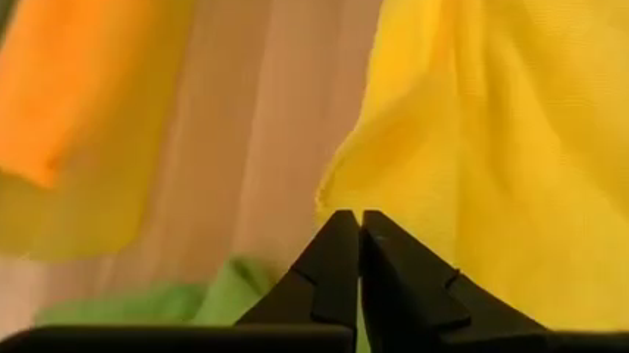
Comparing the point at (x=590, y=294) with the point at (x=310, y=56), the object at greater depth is the point at (x=310, y=56).
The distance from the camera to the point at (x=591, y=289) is 18 cm.
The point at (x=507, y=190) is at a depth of 20 cm.
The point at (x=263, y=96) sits 27 cm from the camera.
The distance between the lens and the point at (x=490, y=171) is 20 cm.
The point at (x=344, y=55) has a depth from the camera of 25 cm.
